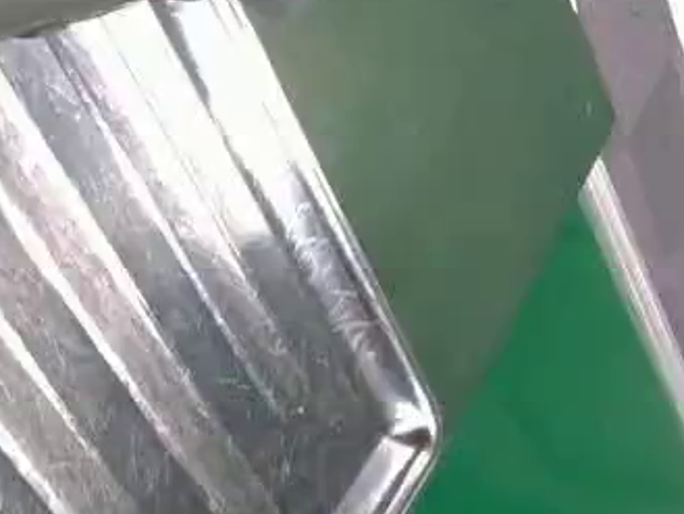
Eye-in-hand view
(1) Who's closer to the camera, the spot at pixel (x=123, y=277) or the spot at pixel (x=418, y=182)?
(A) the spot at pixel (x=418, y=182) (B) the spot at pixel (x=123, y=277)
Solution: (B) the spot at pixel (x=123, y=277)
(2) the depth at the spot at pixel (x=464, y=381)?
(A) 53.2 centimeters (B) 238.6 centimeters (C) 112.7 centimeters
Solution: (A) 53.2 centimeters
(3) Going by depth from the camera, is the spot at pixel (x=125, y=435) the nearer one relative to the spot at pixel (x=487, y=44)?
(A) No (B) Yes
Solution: (B) Yes
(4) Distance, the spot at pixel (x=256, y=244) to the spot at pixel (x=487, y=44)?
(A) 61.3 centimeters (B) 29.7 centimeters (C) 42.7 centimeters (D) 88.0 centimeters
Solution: (B) 29.7 centimeters
